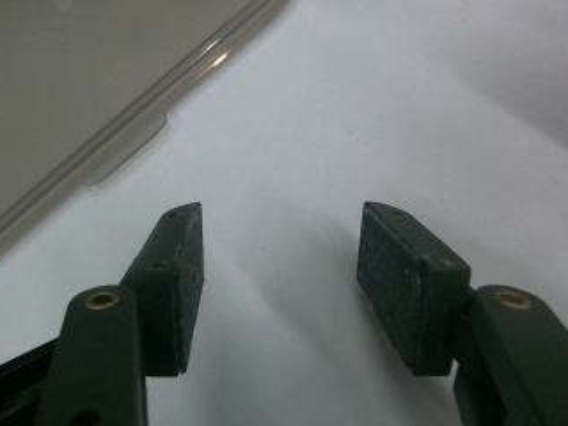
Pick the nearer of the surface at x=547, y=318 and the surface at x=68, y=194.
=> The surface at x=547, y=318
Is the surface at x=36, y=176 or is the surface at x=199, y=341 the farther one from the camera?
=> The surface at x=36, y=176
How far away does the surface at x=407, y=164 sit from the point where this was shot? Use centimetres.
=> 13.0 cm
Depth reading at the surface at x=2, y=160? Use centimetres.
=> 16.0 cm
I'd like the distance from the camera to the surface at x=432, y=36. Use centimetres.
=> 14.6 cm
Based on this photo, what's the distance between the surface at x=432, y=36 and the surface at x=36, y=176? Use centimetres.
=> 16.7 cm
